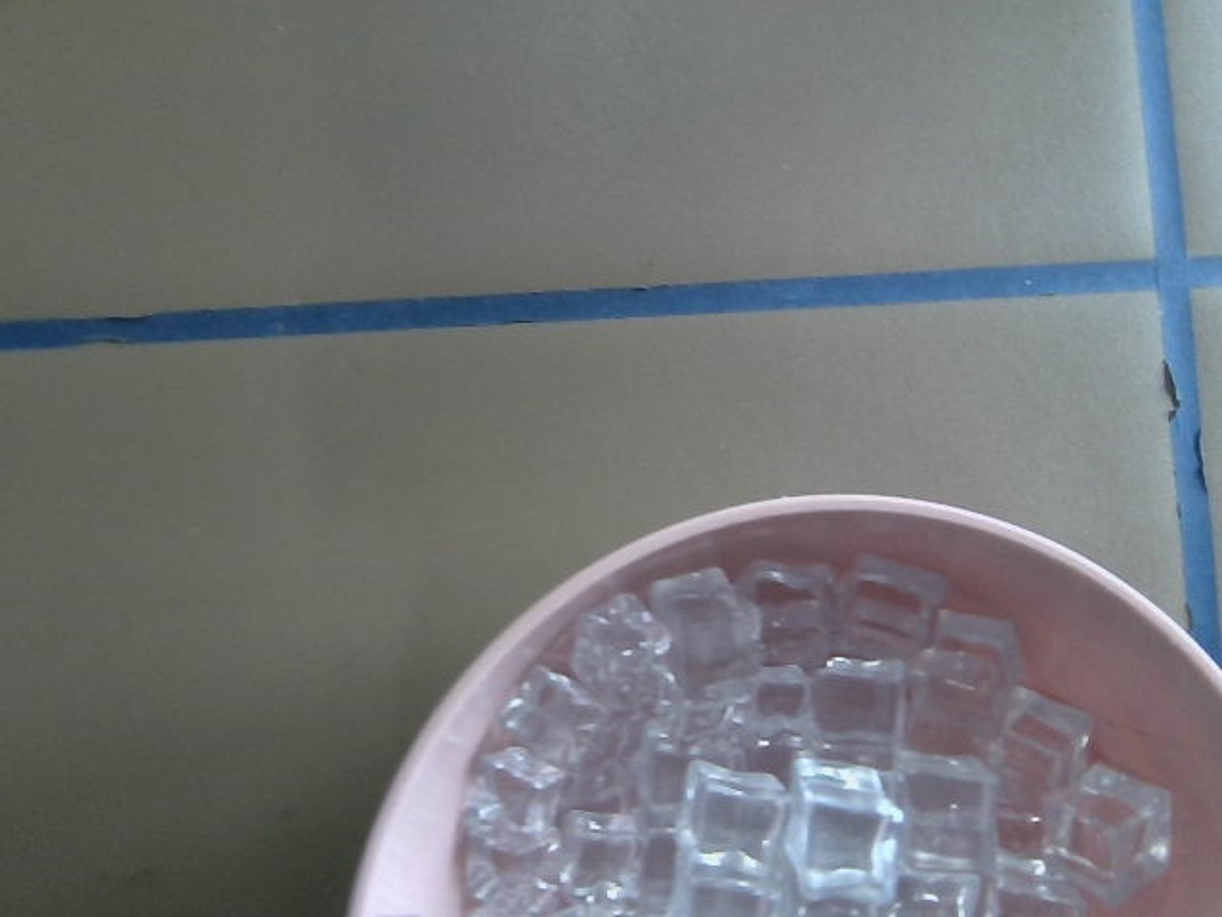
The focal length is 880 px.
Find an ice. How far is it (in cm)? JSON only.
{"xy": [1110, 831], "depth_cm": 21.4}
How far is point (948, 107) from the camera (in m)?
0.291
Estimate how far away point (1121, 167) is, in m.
0.290
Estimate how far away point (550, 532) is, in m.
0.281
